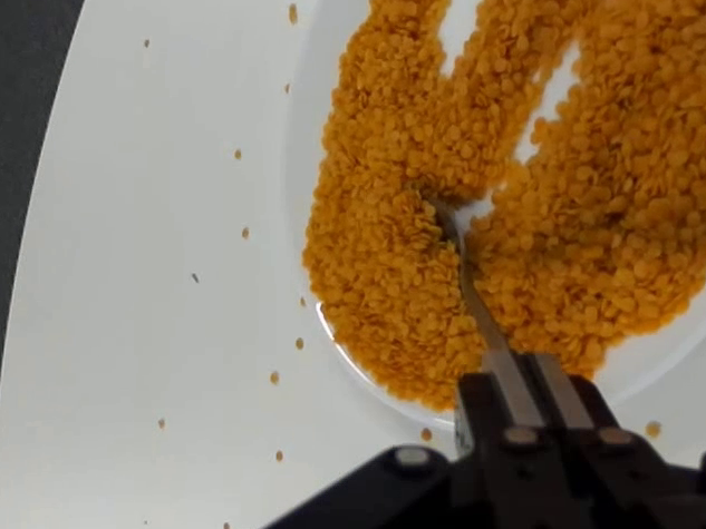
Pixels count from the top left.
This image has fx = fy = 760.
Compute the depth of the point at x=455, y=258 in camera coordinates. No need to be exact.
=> Maybe 243 millimeters.
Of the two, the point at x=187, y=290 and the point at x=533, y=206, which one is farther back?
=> The farther one is the point at x=187, y=290.
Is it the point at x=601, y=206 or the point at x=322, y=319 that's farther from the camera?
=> That's the point at x=322, y=319.
